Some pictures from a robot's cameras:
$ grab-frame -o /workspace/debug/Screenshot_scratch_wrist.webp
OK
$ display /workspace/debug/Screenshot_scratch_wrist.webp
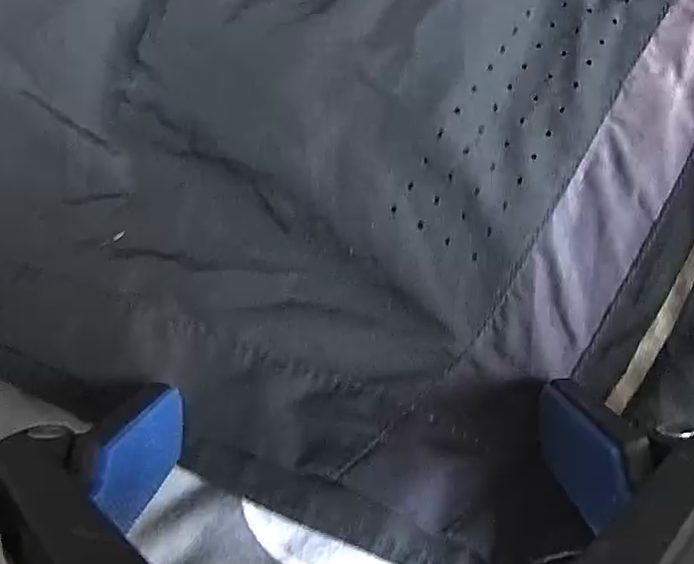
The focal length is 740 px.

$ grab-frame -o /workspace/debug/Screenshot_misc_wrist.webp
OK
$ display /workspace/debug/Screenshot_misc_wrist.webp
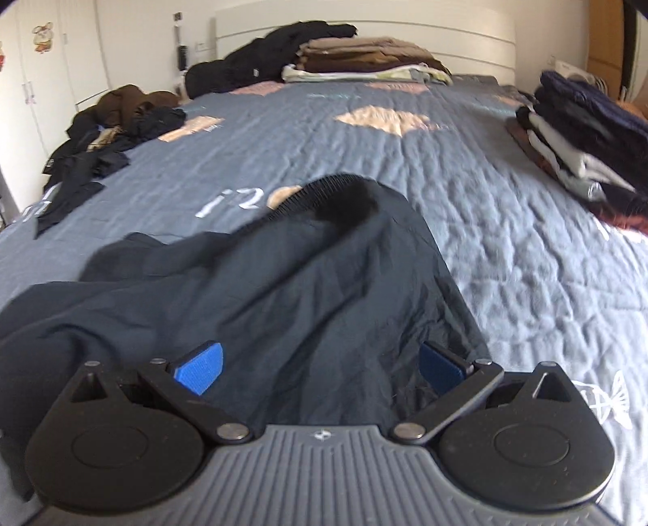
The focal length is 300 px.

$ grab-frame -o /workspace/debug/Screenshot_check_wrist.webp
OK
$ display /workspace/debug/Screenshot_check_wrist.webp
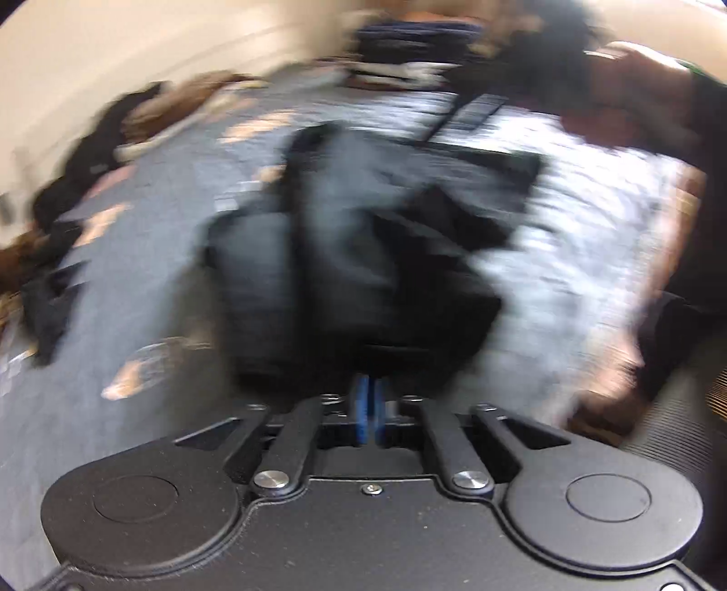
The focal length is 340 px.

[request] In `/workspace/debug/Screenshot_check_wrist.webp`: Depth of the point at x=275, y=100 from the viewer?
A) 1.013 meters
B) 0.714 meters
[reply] A) 1.013 meters
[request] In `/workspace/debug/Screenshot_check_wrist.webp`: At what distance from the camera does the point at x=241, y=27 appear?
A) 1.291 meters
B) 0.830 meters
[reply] A) 1.291 meters
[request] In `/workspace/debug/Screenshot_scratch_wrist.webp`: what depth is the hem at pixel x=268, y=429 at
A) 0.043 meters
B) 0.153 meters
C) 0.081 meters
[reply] B) 0.153 meters
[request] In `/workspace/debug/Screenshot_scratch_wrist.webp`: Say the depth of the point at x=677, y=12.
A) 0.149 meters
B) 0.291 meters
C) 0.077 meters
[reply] A) 0.149 meters
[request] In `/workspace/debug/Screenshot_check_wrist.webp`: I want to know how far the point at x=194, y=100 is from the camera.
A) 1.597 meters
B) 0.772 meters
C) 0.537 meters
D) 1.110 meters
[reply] D) 1.110 meters
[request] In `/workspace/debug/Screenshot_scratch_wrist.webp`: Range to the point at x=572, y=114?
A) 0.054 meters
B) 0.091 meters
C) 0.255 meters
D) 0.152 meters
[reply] D) 0.152 meters
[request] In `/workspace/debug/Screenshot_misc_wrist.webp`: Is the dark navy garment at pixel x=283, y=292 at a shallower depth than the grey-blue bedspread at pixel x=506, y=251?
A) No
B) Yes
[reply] B) Yes
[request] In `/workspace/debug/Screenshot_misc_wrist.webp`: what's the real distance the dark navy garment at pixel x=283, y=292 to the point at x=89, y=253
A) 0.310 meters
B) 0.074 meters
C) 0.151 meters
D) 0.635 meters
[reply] A) 0.310 meters
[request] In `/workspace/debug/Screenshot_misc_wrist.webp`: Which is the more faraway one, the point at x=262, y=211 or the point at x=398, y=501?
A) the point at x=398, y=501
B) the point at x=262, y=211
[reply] B) the point at x=262, y=211
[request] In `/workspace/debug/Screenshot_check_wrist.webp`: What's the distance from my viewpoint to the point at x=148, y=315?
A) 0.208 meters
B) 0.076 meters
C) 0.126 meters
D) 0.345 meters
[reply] D) 0.345 meters
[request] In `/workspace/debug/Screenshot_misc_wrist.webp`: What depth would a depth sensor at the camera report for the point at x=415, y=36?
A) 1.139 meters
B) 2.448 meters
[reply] A) 1.139 meters
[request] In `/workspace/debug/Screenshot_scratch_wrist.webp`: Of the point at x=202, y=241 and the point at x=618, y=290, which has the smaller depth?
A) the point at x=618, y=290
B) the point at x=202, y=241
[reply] A) the point at x=618, y=290
